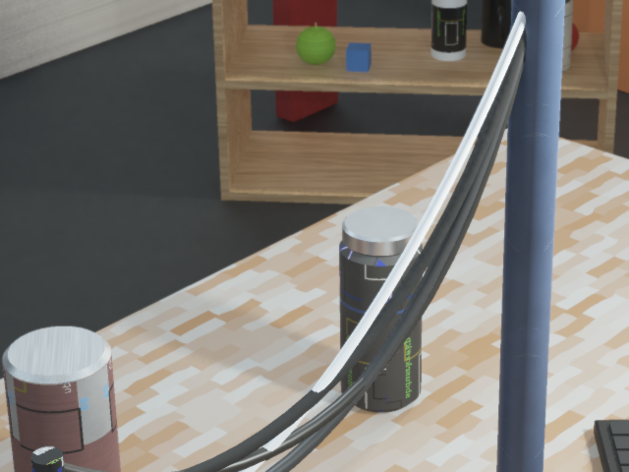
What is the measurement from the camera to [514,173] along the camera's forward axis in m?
0.981

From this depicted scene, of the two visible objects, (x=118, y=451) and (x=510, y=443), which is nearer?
(x=510, y=443)

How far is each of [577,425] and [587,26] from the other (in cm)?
234.7

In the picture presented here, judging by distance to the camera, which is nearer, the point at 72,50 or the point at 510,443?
the point at 510,443

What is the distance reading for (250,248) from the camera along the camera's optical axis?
3026mm

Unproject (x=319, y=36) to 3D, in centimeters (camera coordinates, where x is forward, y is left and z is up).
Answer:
(311.0, -0.9, 34.0)

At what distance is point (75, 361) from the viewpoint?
1226mm

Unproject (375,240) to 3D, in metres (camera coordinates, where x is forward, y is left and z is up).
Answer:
(1.298, -0.044, -0.003)

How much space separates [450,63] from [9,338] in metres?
0.912

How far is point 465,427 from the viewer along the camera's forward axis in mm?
1347

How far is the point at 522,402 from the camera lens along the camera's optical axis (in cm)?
104.1

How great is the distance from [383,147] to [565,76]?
1.358 feet

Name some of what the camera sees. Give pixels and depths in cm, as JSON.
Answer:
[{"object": "jar", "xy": [359, 287], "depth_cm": 131.7}]

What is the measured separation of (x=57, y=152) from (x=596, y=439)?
2.196 m

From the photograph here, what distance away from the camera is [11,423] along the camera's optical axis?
124.6cm

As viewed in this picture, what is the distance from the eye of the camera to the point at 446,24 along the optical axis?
3121mm

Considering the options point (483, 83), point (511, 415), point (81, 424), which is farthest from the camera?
point (483, 83)

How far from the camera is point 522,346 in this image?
1.025 m
